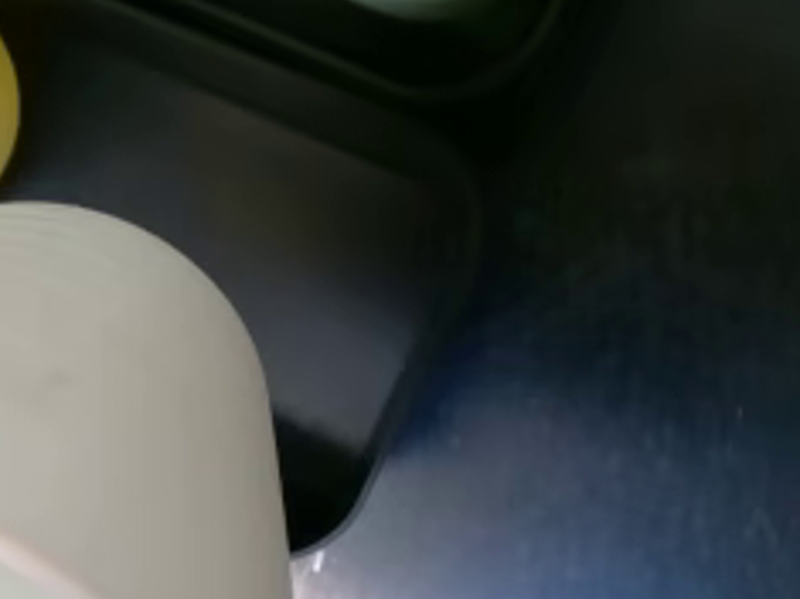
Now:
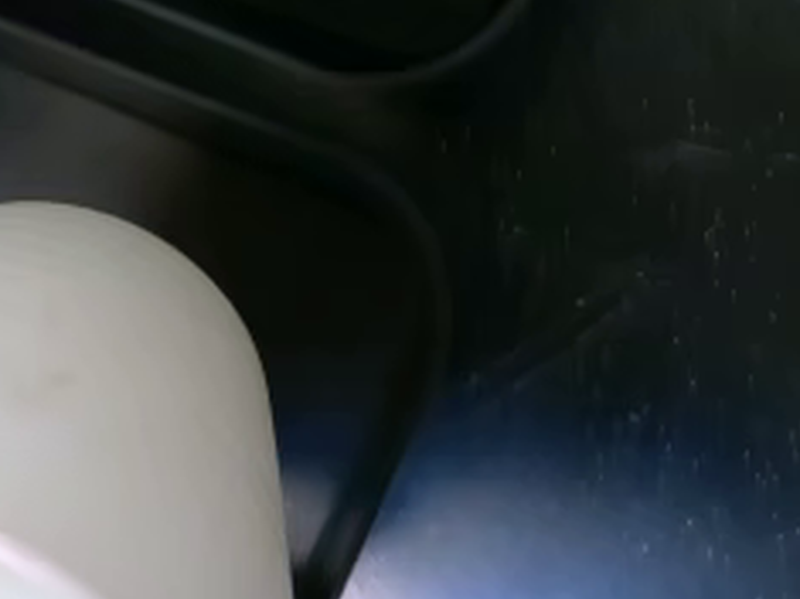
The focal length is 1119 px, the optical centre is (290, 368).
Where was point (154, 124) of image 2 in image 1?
[263, 126]
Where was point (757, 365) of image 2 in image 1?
[699, 320]
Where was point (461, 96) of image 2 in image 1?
[490, 116]
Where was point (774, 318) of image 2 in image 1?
[713, 286]
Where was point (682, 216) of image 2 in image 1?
[648, 208]
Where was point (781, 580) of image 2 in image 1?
[713, 483]
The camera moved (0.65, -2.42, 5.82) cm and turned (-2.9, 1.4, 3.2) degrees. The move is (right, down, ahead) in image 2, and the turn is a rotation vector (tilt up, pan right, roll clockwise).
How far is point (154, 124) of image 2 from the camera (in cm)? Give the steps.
In image 1: (263, 126)
Lens distortion: small
Corrected for the turn = (263, 126) rotated by (2.9, -1.4, -3.2) degrees = (220, 68)
Disparity in x = 220 - 154 = 66 px
Pixels from centre = 220 - 290 = -70 px
Depth = (focal length × move right - pixels from centre × move ahead) / disparity = (1119 × 0.65 - (-70) × 5.82) / 66 = (727.35 - (-407.4)) / 66 = 1134.75 / 66 = 17.2 cm
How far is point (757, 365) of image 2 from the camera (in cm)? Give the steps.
In image 1: (699, 320)
Lens distortion: small
Corrected for the turn = (699, 320) rotated by (2.9, -1.4, -3.2) degrees = (665, 242)
Disparity in y = 242 - 365 = -123 px
Pixels from centre = 242 - 368 = -126 px
Depth = (focal length × move down - pixels from centre × move ahead) / disparity = (1119 × (-2.42) - (-126) × 5.82) / (-123) = (-2707.98 - (-733.32)) / (-123) = -1974.66 / (-123) = 16.1 cm
